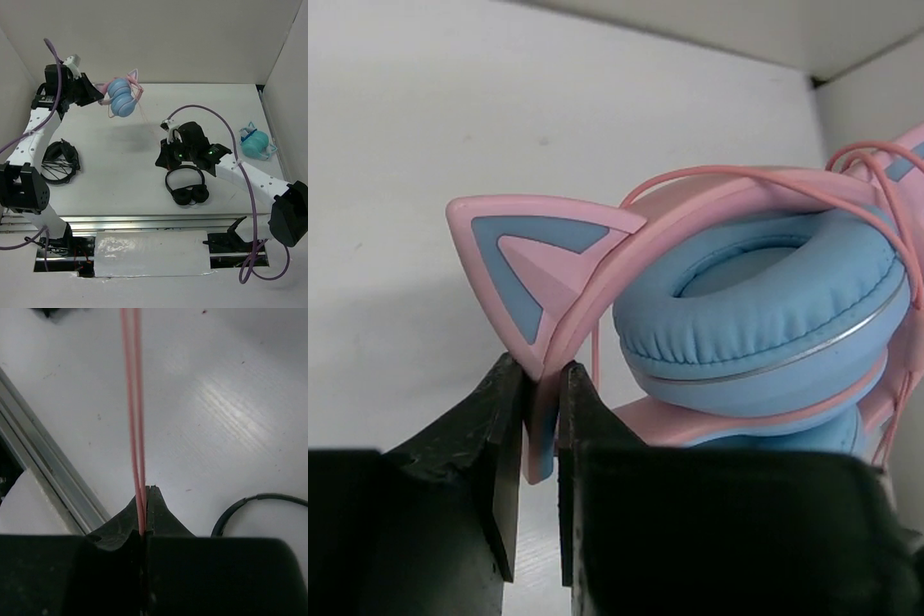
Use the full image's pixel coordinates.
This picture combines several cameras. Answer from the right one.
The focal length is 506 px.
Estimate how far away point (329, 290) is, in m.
0.370
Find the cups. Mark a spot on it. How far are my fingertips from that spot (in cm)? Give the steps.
Where the fingertips would meet: at (542, 369), depth ≈ 14.9 cm
Cups: at (756, 319), depth ≈ 13.7 cm
Ahead = object depth − fingertip depth = 13.7 − 14.9 = -1.2 cm
Right of the fingertips ≈ 5.9 cm
Down from the fingertips ≈ -1.5 cm
Straight-line distance = √(ahead² + right² + down²) = √((-1.2)² + 5.9² + (-1.5)²) = 6.2 cm
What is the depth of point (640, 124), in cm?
56.4
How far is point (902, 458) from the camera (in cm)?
79.7
